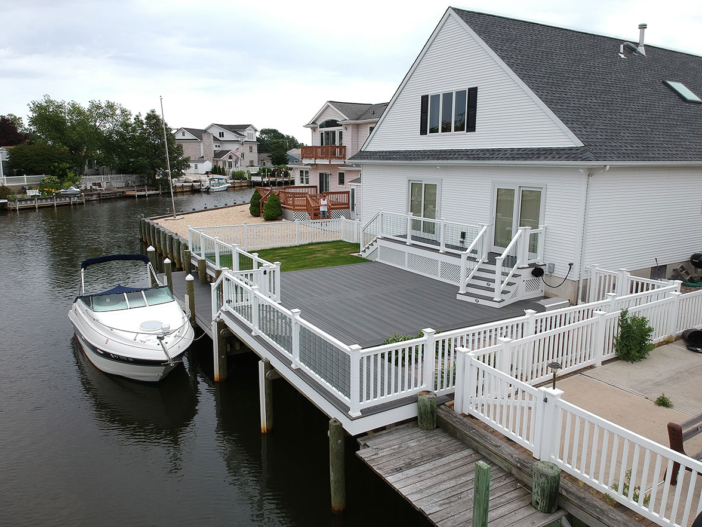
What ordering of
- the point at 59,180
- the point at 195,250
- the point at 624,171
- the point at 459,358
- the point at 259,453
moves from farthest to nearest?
the point at 59,180 → the point at 195,250 → the point at 624,171 → the point at 259,453 → the point at 459,358

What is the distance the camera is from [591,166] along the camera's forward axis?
41.0ft

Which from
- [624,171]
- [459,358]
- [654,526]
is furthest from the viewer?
[624,171]

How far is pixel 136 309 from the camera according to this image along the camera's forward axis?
49.1ft

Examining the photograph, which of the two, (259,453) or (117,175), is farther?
(117,175)

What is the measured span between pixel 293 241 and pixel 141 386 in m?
10.2

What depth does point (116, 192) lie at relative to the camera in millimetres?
65124

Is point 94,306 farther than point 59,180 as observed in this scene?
No

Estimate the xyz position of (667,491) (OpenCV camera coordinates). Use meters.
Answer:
(3.22, 2.32, 5.37)

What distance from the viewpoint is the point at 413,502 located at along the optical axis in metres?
6.53

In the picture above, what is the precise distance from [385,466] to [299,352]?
3.11m

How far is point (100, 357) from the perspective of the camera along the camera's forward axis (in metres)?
14.1

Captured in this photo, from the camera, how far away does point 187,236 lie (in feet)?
90.7

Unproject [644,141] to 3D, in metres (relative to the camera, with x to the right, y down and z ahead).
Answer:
(7.89, -3.28, 14.19)

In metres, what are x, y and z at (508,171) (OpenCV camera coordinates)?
(4.41, -2.58, 14.79)

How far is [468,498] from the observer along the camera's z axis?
6.59 meters

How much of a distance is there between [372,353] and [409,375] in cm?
155

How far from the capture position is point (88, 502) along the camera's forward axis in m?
9.40

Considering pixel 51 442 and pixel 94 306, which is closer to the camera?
pixel 51 442

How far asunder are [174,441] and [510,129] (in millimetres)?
11795

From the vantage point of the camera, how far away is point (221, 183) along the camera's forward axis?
73.6 metres

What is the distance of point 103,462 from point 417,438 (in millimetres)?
6776

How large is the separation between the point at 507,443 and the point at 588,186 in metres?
7.99
